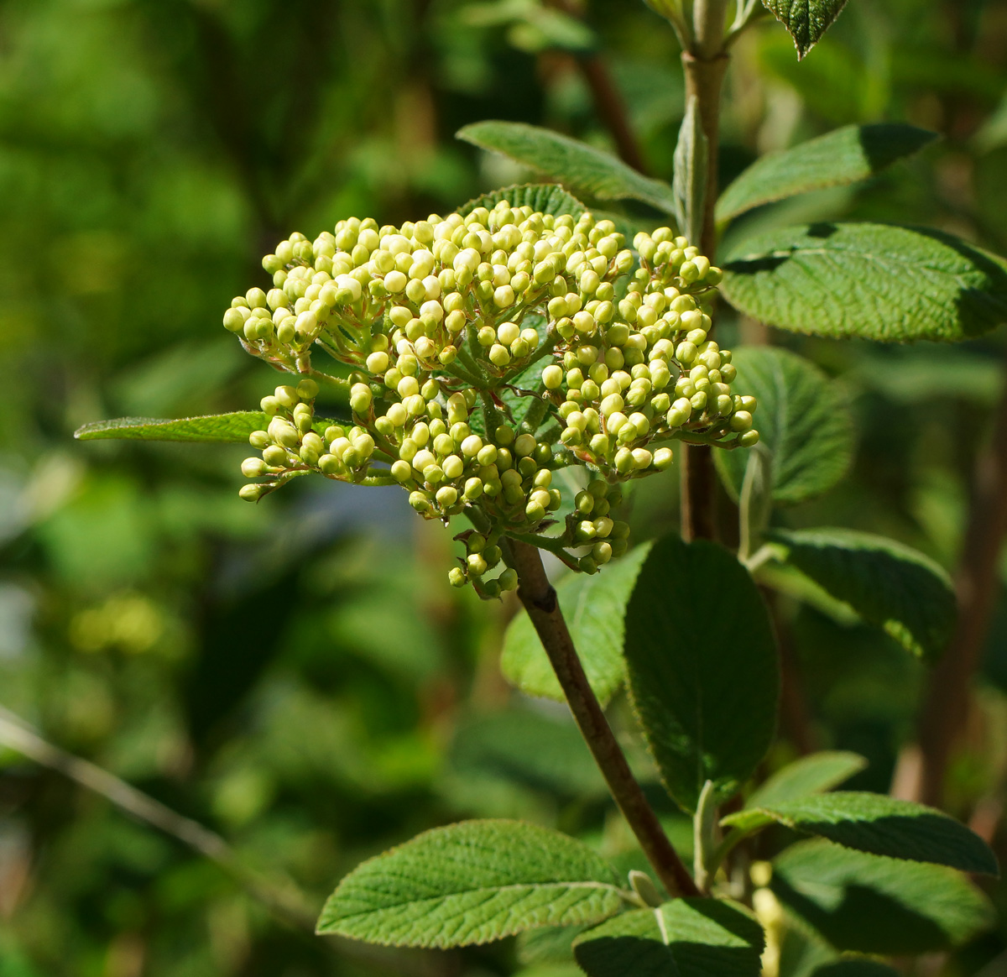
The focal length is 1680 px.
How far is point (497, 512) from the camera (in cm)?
19.4
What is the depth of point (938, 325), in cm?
21.5
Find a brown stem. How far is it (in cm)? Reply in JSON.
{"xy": [594, 721], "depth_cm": 20.4}
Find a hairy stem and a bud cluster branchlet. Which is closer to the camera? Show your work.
Hairy stem: at (708, 105), depth ~ 23.1 cm
Bud cluster branchlet: at (493, 372), depth ~ 20.0 cm
Compare the depths: 20.0 < 23.1
Closer: bud cluster branchlet
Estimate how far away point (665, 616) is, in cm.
22.8
